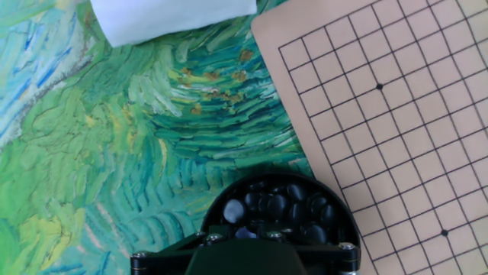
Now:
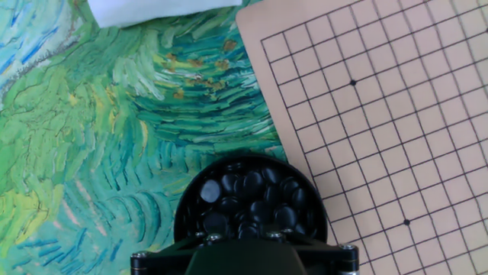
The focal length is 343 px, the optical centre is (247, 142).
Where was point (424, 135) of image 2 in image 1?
[459, 139]
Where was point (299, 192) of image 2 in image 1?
[327, 208]
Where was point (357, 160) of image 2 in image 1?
[388, 169]
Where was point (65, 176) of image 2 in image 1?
[85, 200]
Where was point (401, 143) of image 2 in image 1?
[434, 148]
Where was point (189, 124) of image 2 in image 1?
[208, 139]
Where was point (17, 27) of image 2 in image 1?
[31, 50]
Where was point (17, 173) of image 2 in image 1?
[38, 199]
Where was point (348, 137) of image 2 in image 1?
[377, 145]
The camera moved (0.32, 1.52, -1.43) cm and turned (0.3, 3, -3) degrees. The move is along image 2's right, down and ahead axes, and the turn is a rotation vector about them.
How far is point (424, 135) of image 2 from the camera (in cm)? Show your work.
Same point in image 1: (459, 139)
Lens distortion: small
Corrected for the turn = (459, 139) rotated by (-0.3, -3, 3) degrees = (435, 151)
Disparity in y = 151 - 135 = 16 px
Pixels from centre = 151 - 142 = 9 px
Depth = (focal length * move down - pixels from centre * move ahead) / disparity = (343 * 1.52 - 9 * (-1.43)) / 16 = (521.36 - (-12.87)) / 16 = 534.23 / 16 = 33.4 cm
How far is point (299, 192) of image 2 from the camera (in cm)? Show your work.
Same point in image 1: (327, 208)
Lens distortion: small
Corrected for the turn = (327, 208) rotated by (-0.3, -3, 3) degrees = (305, 213)
Disparity in y = 213 - 192 = 21 px
Pixels from centre = 213 - 142 = 71 px
Depth = (focal length * move down - pixels from centre * move ahead) / disparity = (343 * 1.52 - 71 * (-1.43)) / 21 = (521.36 - (-101.53)) / 21 = 622.89 / 21 = 29.7 cm
